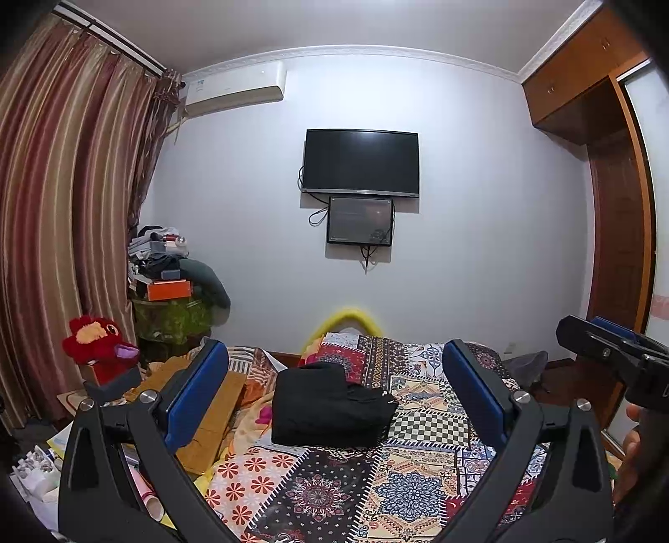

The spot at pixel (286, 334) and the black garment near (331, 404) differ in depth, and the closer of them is the black garment near (331, 404).
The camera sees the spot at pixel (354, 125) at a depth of 1.50 m.
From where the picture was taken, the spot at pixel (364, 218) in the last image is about 1.49 m away.
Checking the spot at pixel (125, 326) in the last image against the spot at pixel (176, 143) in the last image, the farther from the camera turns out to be the spot at pixel (176, 143) in the last image.
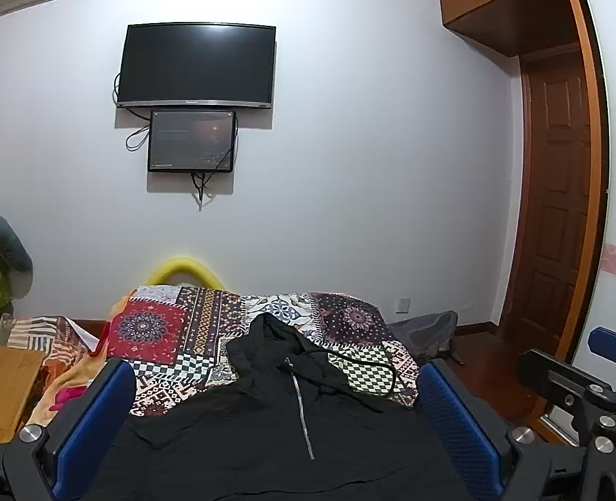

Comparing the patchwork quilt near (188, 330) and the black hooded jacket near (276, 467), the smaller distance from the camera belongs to the black hooded jacket.
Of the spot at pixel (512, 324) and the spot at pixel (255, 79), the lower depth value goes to the spot at pixel (255, 79).
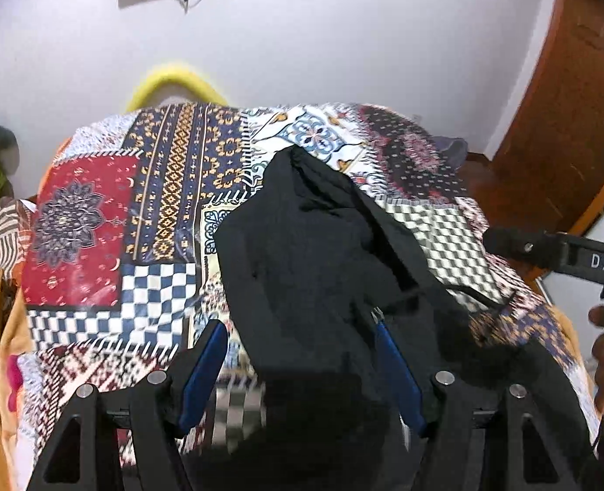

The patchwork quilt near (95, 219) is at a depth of 0.24 m.
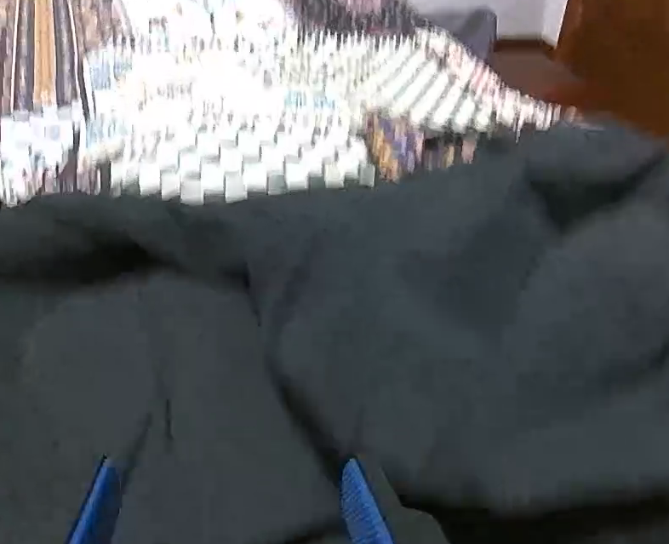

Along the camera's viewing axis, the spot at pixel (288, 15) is 0.60 m out.
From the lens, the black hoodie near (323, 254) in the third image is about 0.22 m away.
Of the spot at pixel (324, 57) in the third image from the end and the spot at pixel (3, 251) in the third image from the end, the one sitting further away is the spot at pixel (324, 57) in the third image from the end.
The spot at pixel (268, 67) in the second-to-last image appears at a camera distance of 0.92 m.
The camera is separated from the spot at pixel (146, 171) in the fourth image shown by 0.34 m.
